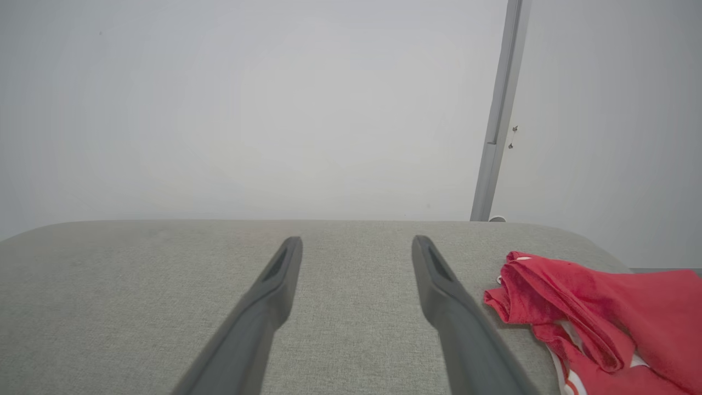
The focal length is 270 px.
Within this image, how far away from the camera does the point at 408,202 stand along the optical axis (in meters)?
0.66

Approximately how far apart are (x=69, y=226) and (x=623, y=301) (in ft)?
2.82

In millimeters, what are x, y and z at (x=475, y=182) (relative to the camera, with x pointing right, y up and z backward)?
(291, 29, -631)

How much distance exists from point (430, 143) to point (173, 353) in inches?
21.87

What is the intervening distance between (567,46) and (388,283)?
615 mm

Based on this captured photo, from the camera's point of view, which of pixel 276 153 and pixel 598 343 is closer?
pixel 598 343

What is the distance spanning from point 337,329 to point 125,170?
675 millimetres

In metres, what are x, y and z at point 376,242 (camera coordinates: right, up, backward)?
(0.039, -0.070, -0.406)

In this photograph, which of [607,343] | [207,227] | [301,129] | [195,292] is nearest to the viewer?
[607,343]

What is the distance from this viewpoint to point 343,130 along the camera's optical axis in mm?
592

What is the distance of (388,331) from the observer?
258 millimetres

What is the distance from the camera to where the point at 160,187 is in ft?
2.15

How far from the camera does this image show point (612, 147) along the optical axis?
0.62m

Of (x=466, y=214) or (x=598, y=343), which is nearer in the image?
(x=598, y=343)

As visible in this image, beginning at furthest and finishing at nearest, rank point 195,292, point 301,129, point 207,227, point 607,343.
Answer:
1. point 301,129
2. point 207,227
3. point 195,292
4. point 607,343

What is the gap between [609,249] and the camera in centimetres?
73.2

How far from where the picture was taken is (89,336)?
0.850 ft

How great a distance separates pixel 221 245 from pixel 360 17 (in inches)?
18.47

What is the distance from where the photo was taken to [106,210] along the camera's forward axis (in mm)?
684

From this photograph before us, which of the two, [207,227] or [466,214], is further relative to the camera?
[466,214]

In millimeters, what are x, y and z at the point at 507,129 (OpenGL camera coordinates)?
(352, 146, -604)

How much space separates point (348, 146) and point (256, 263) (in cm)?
34.0

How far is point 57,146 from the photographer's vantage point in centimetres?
61.3
